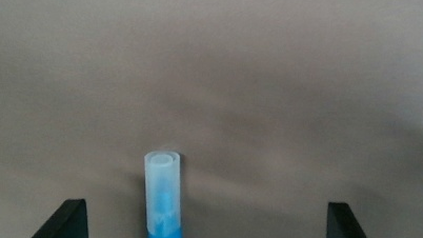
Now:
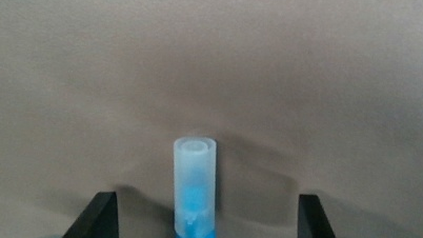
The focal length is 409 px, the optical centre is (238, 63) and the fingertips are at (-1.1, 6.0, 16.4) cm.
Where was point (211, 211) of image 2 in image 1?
[176, 212]
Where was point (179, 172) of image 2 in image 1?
[149, 180]
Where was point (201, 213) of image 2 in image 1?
[168, 214]
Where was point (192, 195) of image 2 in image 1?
[160, 199]
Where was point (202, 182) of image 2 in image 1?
[168, 188]
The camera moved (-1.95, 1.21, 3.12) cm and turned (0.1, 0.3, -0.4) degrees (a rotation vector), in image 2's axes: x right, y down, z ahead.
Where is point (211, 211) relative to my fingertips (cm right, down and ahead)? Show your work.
Match in image 1: (176, 212)
Lens distortion: small
Without the rotation = (176, 212) rotated by (-0.1, -0.3, 0.4) degrees = (173, 212)
Parallax in x = 173 − 211 = -38 px
Pixels from centre = 173 − 238 = -65 px
Depth = (focal length × move right − pixels from centre × move ahead) ÷ parallax = (409 × (-1.95) − (-65) × 3.12) ÷ (-38) = (-797.55 − (-202.8)) ÷ (-38) = -594.75 ÷ (-38) = 15.7 cm
Right of the camera = (x − centre x) × depth ÷ focal length = (211 − 238) × 15.7 ÷ 409 = -1.0 cm
Down from the camera = (y − centre y) × depth ÷ focal length = (211 − 63) × 15.7 ÷ 409 = 5.7 cm
Offset = (right, down, depth) − fingertips = (-1.0, 5.7, 15.7) − (-1.1, 6.0, 16.4) = (0.1, -0.3, -0.7) cm
Between the fingers? yes
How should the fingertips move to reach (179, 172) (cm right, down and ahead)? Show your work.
Match in image 1: (149, 180)
Lens distortion: small
Without the rotation = (149, 180) rotated by (-0.1, -0.3, 0.4) degrees = (146, 180)
Parallax in x = 146 − 179 = -33 px
Pixels from centre = 146 − 238 = -92 px
Depth = (focal length × move right − pixels from centre × move ahead) ÷ parallax = (409 × (-1.95) − (-92) × 3.12) ÷ (-33) = (-797.55 − (-287.04)) ÷ (-33) = -510.51 ÷ (-33) = 15.5 cm
Right of the camera = (x − centre x) × depth ÷ focal length = (179 − 238) × 15.5 ÷ 409 = -2.2 cm
Down from the camera = (y − centre y) × depth ÷ focal length = (172 − 63) × 15.5 ÷ 409 = 4.1 cm
Offset = (right, down, depth) − fingertips = (-2.2, 4.1, 15.5) − (-1.1, 6.0, 16.4) = (-1.1, -1.9, -0.9) cm
Between the fingers? no
